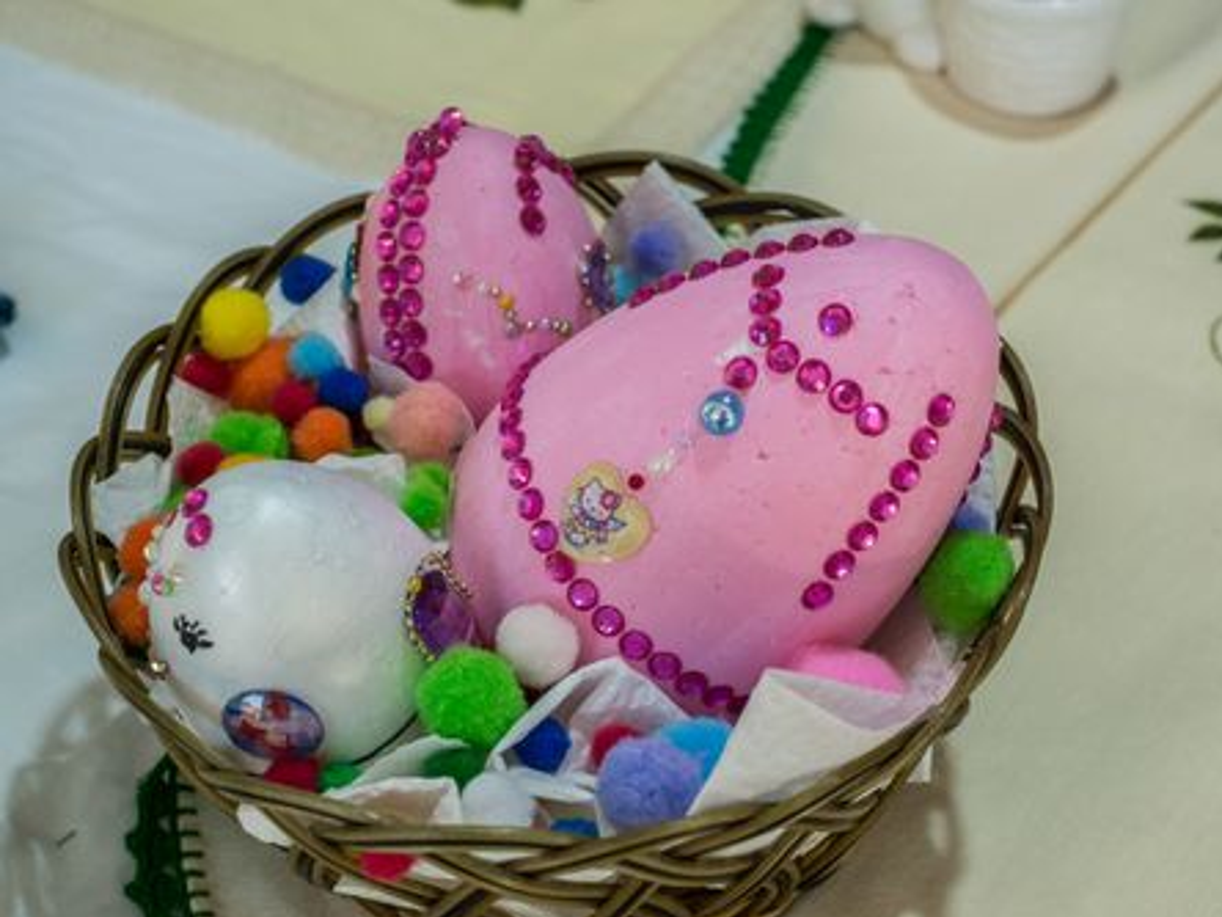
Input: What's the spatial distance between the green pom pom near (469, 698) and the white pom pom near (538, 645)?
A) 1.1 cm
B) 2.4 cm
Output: B
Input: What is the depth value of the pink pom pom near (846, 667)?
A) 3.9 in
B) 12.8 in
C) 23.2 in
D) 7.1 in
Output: C
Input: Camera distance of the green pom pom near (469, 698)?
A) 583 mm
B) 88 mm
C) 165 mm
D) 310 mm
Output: A
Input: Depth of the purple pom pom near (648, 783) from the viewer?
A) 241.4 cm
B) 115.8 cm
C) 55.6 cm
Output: C
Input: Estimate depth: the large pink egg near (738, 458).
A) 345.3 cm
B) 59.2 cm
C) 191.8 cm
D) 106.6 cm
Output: B
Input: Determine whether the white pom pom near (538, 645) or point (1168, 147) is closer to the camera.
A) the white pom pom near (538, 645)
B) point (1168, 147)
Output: A
